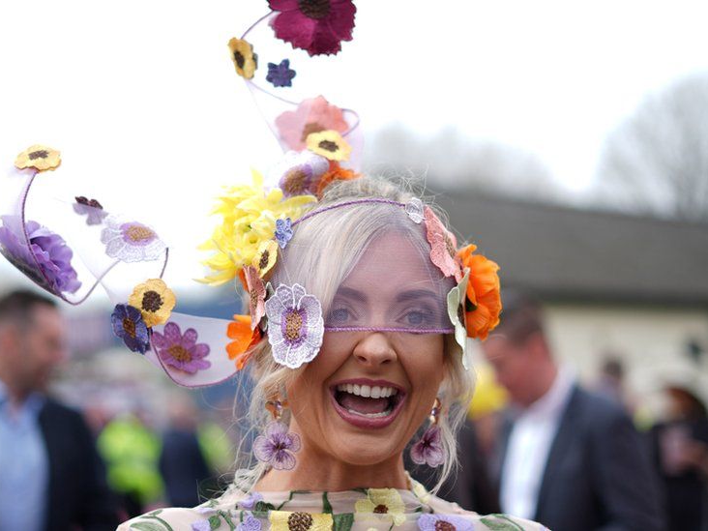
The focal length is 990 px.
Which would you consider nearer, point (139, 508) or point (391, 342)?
point (391, 342)

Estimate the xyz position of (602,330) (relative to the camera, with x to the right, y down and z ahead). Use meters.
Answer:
(4.96, 1.30, 20.03)

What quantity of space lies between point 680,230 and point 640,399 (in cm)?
1828

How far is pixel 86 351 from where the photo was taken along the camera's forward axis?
55.3ft

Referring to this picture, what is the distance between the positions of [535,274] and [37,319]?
1619cm

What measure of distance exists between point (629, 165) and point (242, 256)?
34702 mm

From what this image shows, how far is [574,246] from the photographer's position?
24.2 metres

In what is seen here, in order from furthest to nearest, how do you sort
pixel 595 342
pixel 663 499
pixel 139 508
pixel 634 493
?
pixel 595 342
pixel 139 508
pixel 663 499
pixel 634 493

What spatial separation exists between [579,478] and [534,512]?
0.32m

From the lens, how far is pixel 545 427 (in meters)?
4.71

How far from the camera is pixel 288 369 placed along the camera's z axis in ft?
7.13

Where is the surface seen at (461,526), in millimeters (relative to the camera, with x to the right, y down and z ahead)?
(242, 587, 2238)

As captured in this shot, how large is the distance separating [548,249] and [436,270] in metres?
21.4

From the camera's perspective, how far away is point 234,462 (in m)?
2.58

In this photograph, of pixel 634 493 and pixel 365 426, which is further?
pixel 634 493

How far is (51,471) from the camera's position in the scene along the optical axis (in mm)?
4984

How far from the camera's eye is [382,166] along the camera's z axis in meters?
2.77

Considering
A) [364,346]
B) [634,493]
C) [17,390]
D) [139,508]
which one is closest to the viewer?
[364,346]

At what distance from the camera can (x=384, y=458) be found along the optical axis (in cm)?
217

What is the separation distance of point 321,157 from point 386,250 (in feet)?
1.21

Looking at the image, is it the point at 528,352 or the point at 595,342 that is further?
the point at 595,342

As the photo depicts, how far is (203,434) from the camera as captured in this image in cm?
1290

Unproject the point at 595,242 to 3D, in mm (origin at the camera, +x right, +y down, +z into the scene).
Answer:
(6076, -585, 25214)
